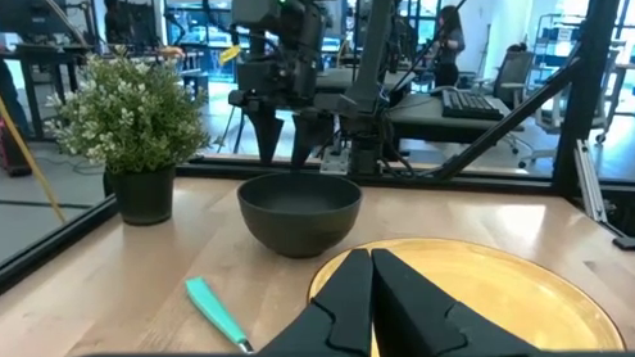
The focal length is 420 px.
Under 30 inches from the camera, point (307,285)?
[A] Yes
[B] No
A
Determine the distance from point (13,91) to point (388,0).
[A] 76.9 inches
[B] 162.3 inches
B
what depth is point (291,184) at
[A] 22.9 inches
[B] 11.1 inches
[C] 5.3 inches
A
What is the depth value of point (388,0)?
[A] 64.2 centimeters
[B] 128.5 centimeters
A
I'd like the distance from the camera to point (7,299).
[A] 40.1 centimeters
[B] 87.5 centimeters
A
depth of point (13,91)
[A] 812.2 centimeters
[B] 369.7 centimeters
B
